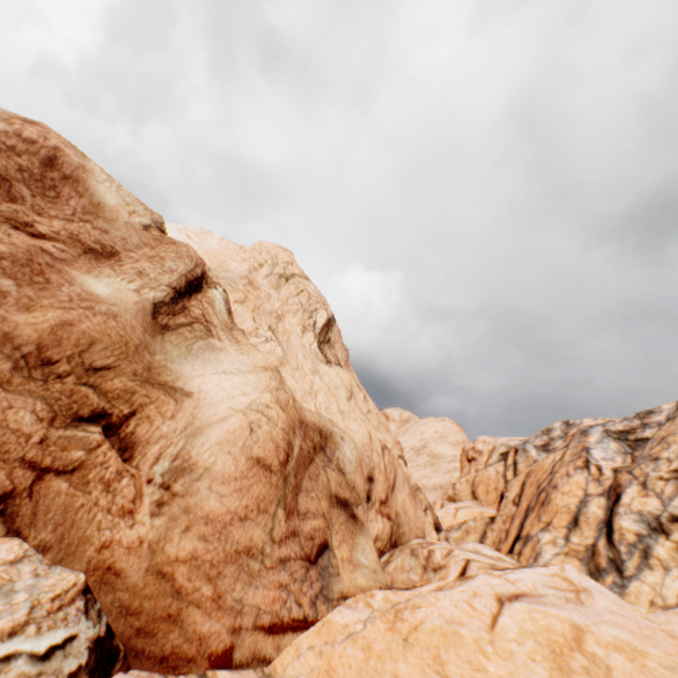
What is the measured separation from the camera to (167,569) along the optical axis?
8.93 meters

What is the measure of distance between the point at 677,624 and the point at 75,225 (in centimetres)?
1636

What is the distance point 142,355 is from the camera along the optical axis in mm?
10431

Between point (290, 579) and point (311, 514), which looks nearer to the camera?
point (290, 579)

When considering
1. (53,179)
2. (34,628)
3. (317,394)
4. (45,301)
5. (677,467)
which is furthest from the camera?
(677,467)

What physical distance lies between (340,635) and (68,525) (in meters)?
6.43

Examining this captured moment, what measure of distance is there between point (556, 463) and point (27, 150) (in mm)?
30367

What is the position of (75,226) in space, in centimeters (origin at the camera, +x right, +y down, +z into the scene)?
(-728, -308, 1126)

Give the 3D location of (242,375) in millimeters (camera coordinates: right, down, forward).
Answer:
(-2628, 979, 11471)

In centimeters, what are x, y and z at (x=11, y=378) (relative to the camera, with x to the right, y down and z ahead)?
(-696, 83, 864)

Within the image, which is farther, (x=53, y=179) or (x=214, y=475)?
(x=53, y=179)

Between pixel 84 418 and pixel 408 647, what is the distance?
27.3 feet

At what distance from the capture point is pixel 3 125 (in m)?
11.0

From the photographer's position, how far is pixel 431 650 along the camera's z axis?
9086mm

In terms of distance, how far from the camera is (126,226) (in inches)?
474

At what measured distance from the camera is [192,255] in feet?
41.8

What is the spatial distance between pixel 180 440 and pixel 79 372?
2.71m

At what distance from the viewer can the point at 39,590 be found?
756 centimetres

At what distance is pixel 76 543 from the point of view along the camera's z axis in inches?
331

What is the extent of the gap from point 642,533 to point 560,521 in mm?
3634

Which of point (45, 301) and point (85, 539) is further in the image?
point (45, 301)

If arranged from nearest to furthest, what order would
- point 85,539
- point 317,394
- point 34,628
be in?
point 34,628
point 85,539
point 317,394

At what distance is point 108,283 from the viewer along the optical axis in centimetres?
1084
